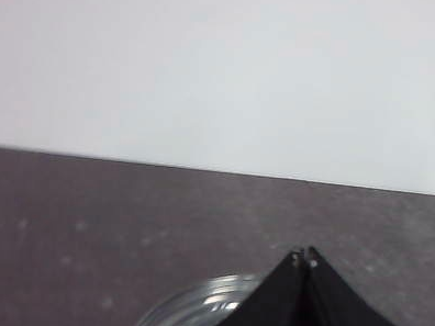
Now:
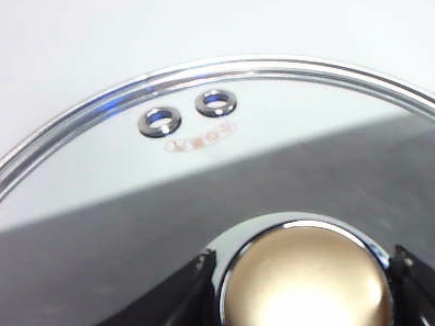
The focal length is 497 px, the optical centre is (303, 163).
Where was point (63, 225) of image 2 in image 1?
[57, 158]
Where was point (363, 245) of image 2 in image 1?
moved
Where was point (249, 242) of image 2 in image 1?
moved
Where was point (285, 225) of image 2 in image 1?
moved
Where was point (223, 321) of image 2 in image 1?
moved
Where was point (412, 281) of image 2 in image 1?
on the gripper
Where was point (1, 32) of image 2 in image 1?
out of view
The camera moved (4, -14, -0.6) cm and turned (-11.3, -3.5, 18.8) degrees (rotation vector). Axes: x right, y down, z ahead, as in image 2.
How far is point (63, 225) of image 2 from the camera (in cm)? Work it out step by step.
In image 1: (57, 158)
Lens distortion: small
Without the rotation = (57, 158) rotated by (11.3, 3.5, -18.8) degrees = (87, 136)
Shift in y = 136 - 225 = -89 px
Pixels from centre = 136 - 163 = -27 px
Depth = (focal length * move down - pixels from centre * move ahead) / shift = (497 * (-14) - (-27) * (-0.6)) / (-89) = (-6958 - 16.2) / (-89) = -6974.2 / (-89) = 78.4 cm
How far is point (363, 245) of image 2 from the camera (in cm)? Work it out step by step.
In image 1: it moved, so can't triangulate
Depth: about 10.4 cm
